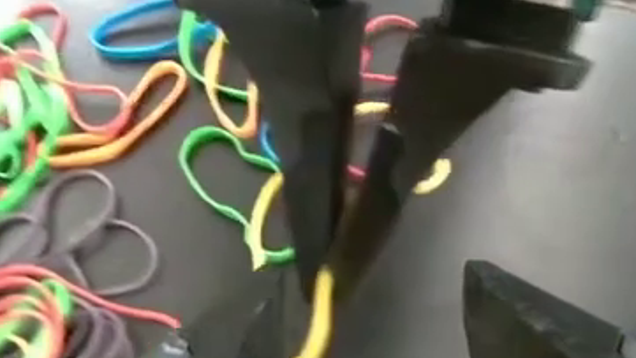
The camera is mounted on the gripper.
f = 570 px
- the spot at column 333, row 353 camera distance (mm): 217
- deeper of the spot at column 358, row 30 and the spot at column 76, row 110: spot at column 76, row 110
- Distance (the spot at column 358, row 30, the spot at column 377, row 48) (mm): 163
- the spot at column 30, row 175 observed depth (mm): 248
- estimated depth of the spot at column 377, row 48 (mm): 287
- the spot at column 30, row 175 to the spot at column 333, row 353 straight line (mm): 151
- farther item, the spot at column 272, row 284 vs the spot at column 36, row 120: spot at column 36, row 120
